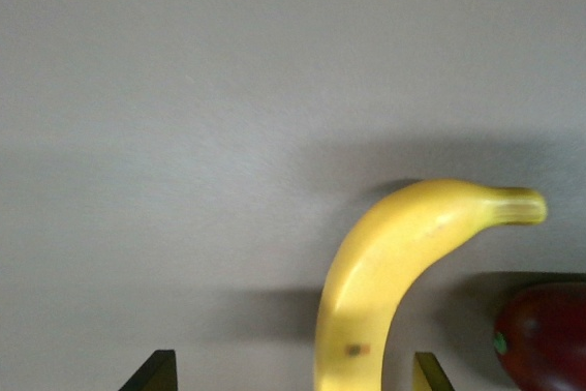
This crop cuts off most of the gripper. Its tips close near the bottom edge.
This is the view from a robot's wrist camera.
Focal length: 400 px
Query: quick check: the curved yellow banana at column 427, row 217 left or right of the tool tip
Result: My answer: right.
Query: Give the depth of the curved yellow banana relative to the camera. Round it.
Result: I'd estimate 7 inches.
